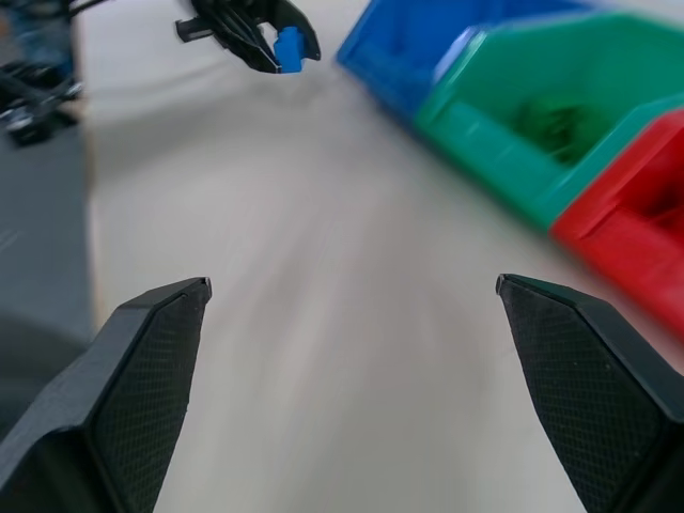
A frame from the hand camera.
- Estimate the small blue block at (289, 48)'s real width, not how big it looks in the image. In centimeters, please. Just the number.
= 2.2
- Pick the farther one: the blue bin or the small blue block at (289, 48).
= blue bin
